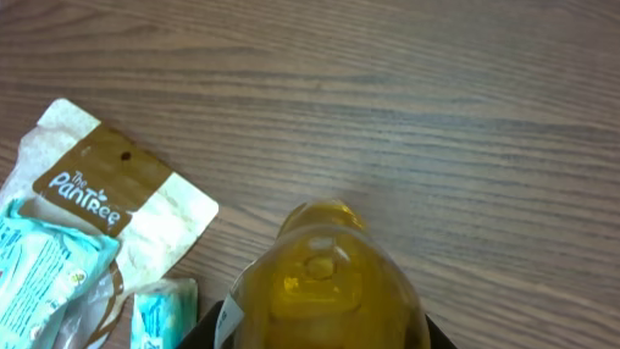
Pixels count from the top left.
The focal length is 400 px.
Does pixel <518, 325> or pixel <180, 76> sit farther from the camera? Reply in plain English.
Pixel <180, 76> is deeper.
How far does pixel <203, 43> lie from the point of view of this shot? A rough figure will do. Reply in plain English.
Around 315 mm.
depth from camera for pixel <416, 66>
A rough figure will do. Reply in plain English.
Depth: 293 mm.
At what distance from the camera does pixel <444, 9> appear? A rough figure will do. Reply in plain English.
I'd estimate 294 mm.
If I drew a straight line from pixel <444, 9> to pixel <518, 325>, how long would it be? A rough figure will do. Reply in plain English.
Somewhere around 236 mm.
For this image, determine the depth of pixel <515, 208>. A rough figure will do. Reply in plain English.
It's roughly 275 mm from the lens.
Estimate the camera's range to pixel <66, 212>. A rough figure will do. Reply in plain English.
Roughly 278 mm.
